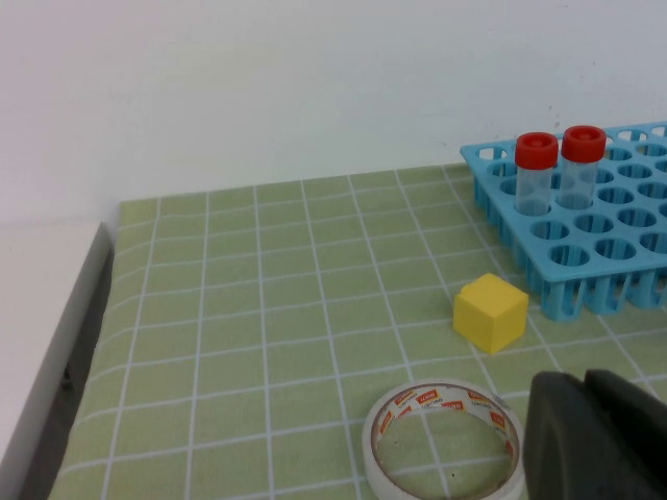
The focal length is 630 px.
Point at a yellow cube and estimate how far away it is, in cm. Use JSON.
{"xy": [490, 306], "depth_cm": 43.2}
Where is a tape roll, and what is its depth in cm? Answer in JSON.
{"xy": [431, 393], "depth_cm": 40.3}
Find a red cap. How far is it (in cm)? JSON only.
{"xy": [585, 141], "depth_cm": 46.1}
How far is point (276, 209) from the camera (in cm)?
63.5
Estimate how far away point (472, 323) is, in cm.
44.6
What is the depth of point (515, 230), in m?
0.48
